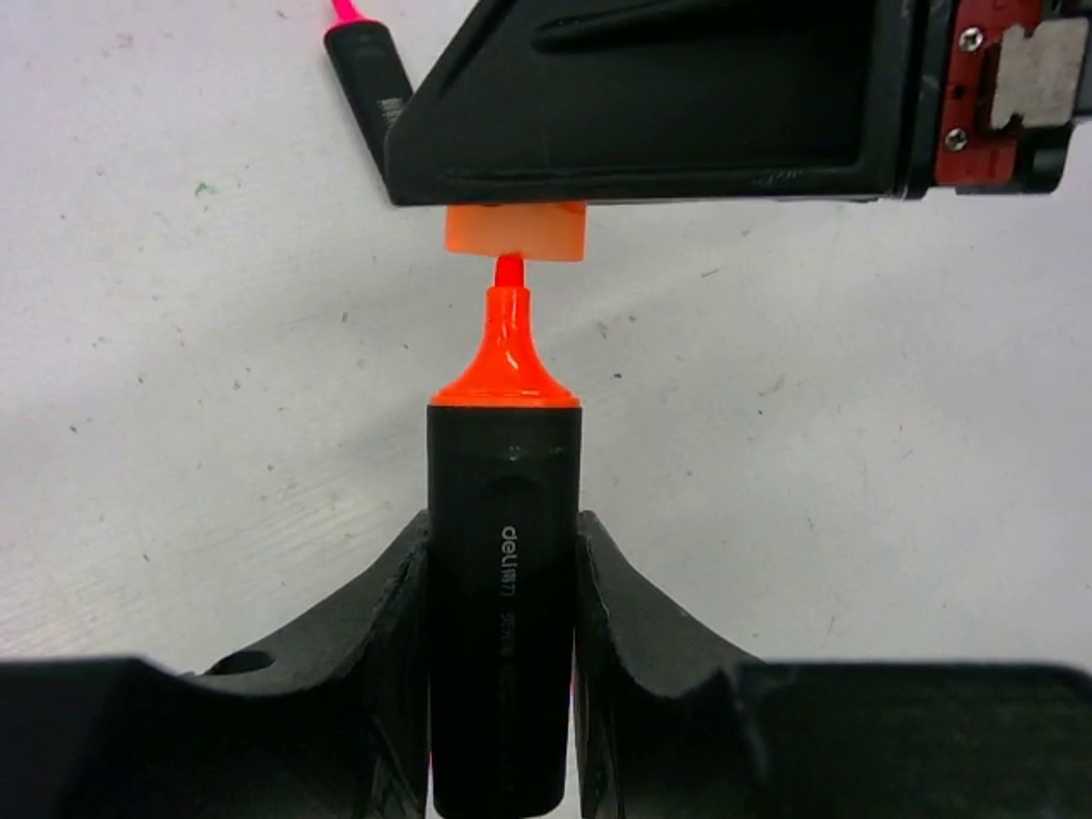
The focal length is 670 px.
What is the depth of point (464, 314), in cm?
25.7
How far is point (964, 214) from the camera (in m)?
0.363
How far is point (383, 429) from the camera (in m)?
0.235
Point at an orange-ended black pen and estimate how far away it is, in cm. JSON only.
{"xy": [505, 422], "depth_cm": 10.8}
